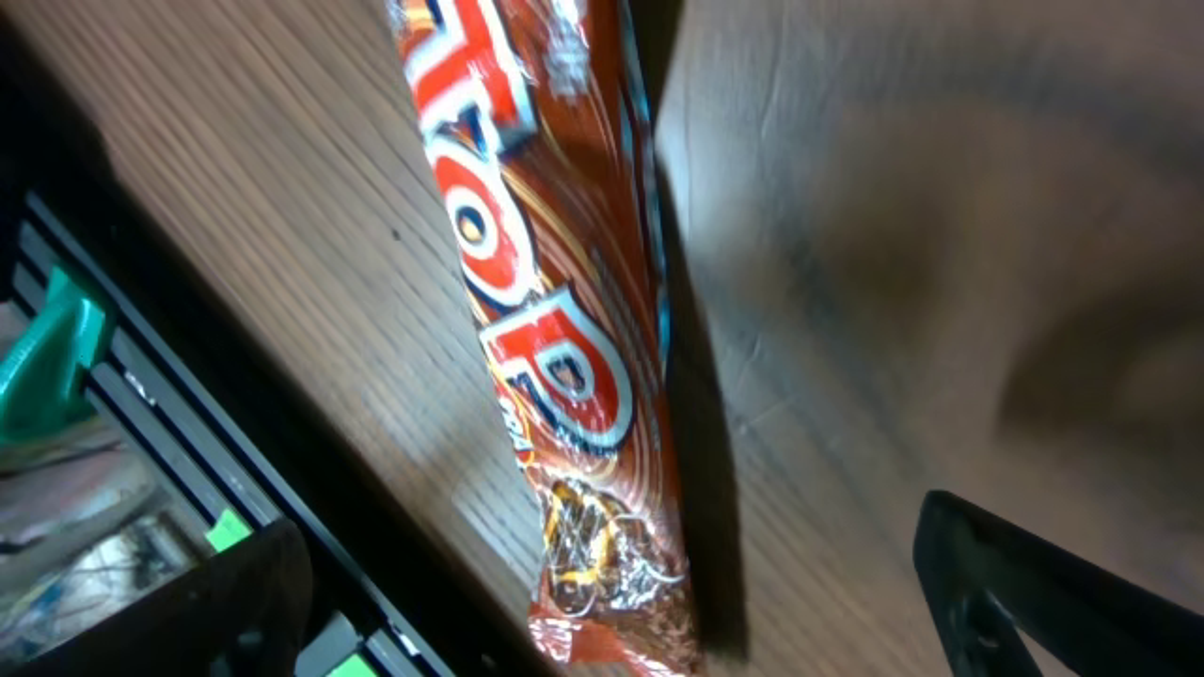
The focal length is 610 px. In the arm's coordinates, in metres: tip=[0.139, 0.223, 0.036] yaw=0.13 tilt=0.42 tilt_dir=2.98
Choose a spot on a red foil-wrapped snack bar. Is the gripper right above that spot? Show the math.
Red foil-wrapped snack bar: pixel (546, 339)
Spot straight below the gripper: (662, 461)
Gap right in the picture ≈ -0.021 m
Gap up in the picture ≈ 0.026 m
Picture right, in the arm's axes = (cos(yaw), sin(yaw)) = (cos(0.13), sin(0.13)) = (0.992, 0.130)
Picture up, in the arm's axes = (-sin(yaw), cos(yaw)) = (-0.130, 0.992)
Move = gap right × picture right + gap up × picture up = -0.021 × (0.992, 0.130) + 0.026 × (-0.130, 0.992) = (-0.024, 0.023) m
Goal = tip + move = (0.139, 0.223) + (-0.024, 0.023) = (0.115, 0.246) m
Length of the move = √((-0.024)² + 0.023²) = 0.033 m
Lined up (within 0.02 m)? 0.033 ≥ 0.02, so no
